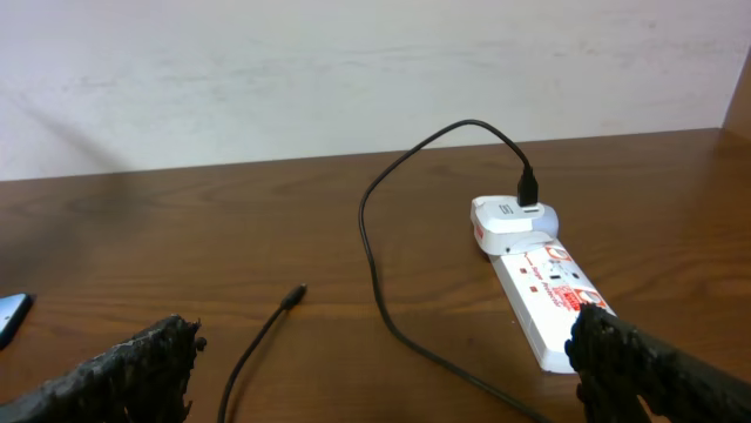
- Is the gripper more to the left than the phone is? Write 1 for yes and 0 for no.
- 0
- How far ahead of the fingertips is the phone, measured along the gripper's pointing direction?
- 211 mm
